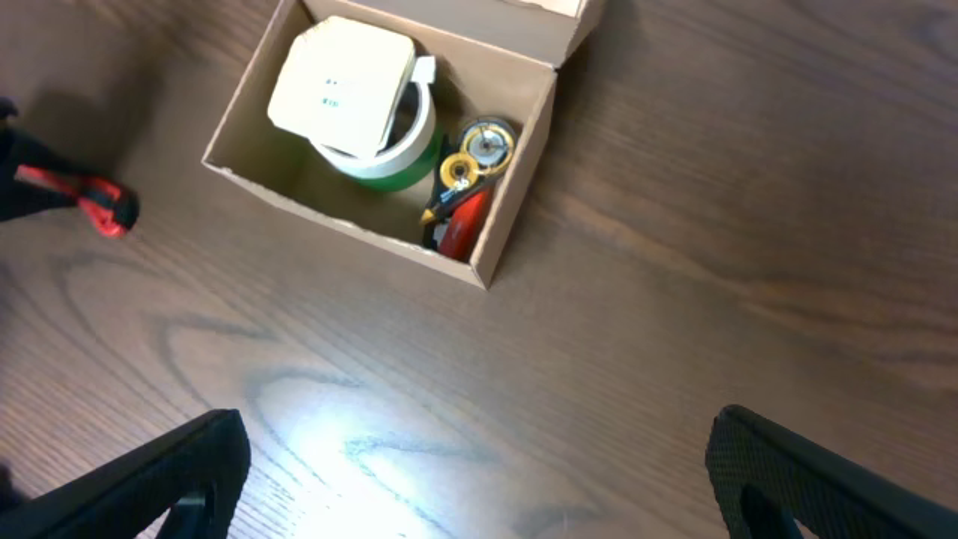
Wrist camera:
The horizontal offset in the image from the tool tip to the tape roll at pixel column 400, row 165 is 5.4 centimeters to the left.
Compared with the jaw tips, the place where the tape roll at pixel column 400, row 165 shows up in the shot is higher.
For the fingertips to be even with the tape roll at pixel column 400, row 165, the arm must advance 26.6 centimeters.
